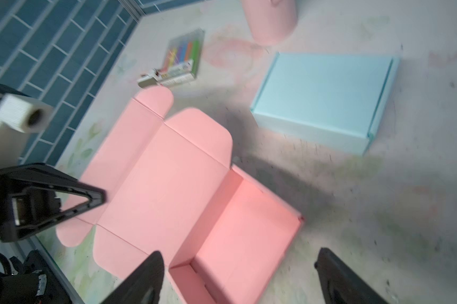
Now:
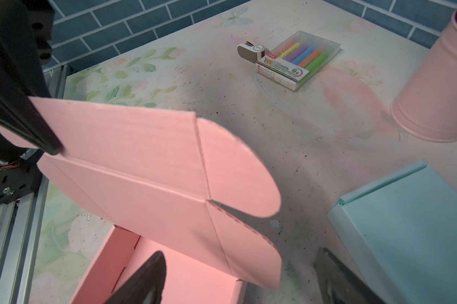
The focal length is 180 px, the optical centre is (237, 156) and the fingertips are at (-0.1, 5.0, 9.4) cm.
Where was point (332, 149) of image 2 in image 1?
[238, 90]
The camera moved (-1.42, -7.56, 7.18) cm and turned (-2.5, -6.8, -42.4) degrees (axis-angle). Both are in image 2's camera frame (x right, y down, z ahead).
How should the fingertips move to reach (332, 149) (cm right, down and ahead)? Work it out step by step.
In image 1: (238, 90)
Lens distortion: small, but non-square pixels can throw off triangulation
Depth by eye ≈ 26.0 cm
Right of the camera = (x - centre x) × depth / focal length = (332 - 237) × 26.0 / 180 = 13.7 cm
Down from the camera = (y - centre y) × depth / focal length = (149 - 156) × 26.0 / 180 = -1.0 cm
From the fingertips = (right, down, depth) - fingertips = (13.7, -1.0, 26.0) - (-0.1, 5.0, 9.4) = (13.8, -6.0, 16.6) cm
Between the fingers? no
